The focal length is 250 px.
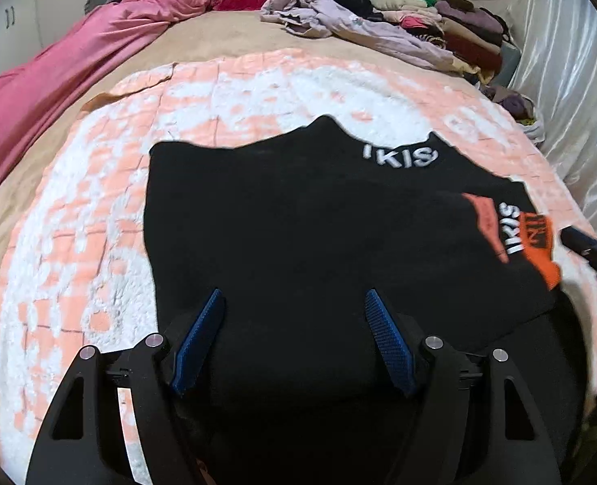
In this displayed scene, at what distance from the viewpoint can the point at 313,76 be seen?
0.307m

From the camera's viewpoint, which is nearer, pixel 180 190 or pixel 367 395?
pixel 367 395

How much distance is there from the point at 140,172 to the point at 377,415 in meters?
0.242

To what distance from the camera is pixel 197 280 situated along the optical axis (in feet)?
0.377

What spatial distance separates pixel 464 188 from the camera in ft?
0.651

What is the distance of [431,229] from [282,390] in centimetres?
13.5

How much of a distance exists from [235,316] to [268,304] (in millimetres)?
17

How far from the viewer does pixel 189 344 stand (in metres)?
0.077

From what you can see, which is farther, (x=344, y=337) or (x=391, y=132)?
(x=391, y=132)

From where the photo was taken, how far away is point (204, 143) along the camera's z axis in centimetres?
20.7

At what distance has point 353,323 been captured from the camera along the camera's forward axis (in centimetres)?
11.3

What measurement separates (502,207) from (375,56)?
1.695ft

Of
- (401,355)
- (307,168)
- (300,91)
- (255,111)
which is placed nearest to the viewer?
(401,355)

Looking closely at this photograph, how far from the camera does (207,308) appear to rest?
3.84 inches

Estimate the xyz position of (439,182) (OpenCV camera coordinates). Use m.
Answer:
(0.129, -0.053, 0.198)

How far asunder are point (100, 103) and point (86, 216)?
0.812ft

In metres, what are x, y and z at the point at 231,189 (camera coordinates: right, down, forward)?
(-0.039, -0.031, 0.140)

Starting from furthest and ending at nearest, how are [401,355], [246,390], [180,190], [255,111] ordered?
[255,111]
[180,190]
[246,390]
[401,355]

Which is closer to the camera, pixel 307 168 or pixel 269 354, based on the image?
pixel 269 354

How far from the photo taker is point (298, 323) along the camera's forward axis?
0.109 metres

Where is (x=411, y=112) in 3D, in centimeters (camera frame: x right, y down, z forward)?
(16.2, -18.2, 29.2)

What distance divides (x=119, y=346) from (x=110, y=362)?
0.191 feet

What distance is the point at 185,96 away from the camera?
258 millimetres
